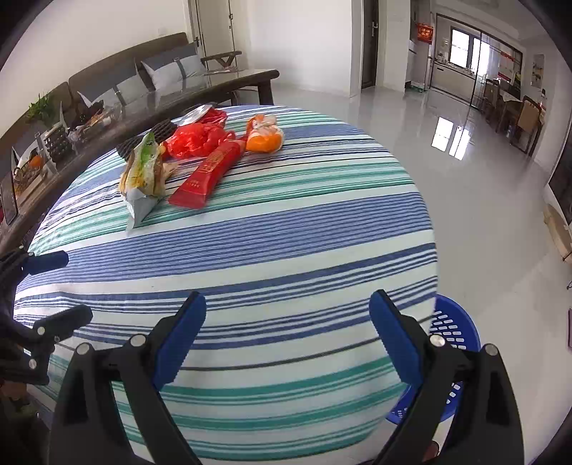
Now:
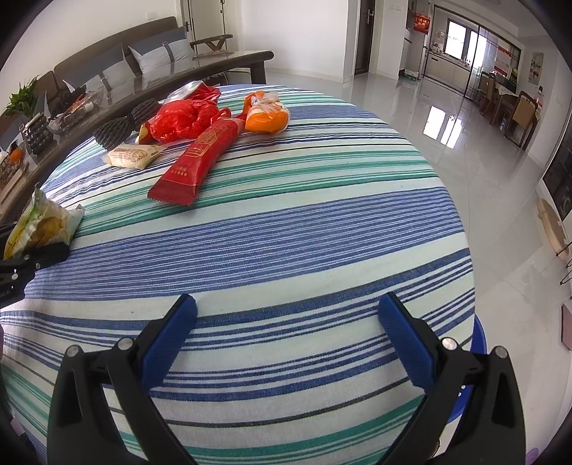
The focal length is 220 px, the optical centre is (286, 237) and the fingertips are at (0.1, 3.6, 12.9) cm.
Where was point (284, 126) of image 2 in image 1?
[278, 146]
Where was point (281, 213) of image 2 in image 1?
[270, 215]
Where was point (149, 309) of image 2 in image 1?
[167, 284]
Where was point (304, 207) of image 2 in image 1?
[288, 211]
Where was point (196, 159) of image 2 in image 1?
[206, 174]
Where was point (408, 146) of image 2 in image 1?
[388, 158]
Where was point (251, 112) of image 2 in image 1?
[251, 135]
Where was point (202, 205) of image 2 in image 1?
[210, 210]
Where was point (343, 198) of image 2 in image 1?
[321, 203]
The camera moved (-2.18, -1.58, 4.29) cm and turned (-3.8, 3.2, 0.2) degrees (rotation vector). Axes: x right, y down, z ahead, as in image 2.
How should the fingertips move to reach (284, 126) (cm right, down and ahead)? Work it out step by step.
Same point in image 1: (278, 146)
Lens distortion: small
With the camera's turn undone = (278, 146) rotated by (3.8, -3.2, -0.2) degrees = (265, 128)
Disparity in x = 265 − 284 = -19 px
Pixels from centre = 265 − 286 = -21 px
Depth = (focal length × move right − pixels from centre × move ahead) ÷ disparity = (220 × (-2.18) − (-21) × 4.29) ÷ (-19) = (-479.6 − (-90.09)) ÷ (-19) = -389.51 ÷ (-19) = 20.5 cm
Right of the camera ≈ -0.2 cm
Down from the camera ≈ -11.3 cm
From the fingertips = (right, down, depth) − fingertips = (-0.2, -11.3, 20.5) − (0.1, 3.6, 12.9) = (-0.3, -14.9, 7.6) cm
Would closing now pinch that exact spot? no
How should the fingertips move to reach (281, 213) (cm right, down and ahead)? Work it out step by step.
Same point in image 1: (270, 215)
Lens distortion: small
With the camera's turn undone = (270, 215) rotated by (3.8, -3.2, -0.2) degrees = (257, 200)
Disparity in x = 257 − 281 = -24 px
Pixels from centre = 257 − 286 = -29 px
Depth = (focal length × move right − pixels from centre × move ahead) ÷ disparity = (220 × (-2.18) − (-29) × 4.29) ÷ (-24) = (-479.6 − (-124.41)) ÷ (-24) = -355.19 ÷ (-24) = 14.8 cm
Right of the camera = (x − centre x) × depth ÷ focal length = (281 − 286) × 14.8 ÷ 220 = -0.3 cm
Down from the camera = (y − centre y) × depth ÷ focal length = (213 − 237) × 14.8 ÷ 220 = -1.6 cm
From the fingertips = (right, down, depth) − fingertips = (-0.3, -1.6, 14.8) − (0.1, 3.6, 12.9) = (-0.4, -5.2, 1.9) cm
Would closing now pinch that exact spot? no
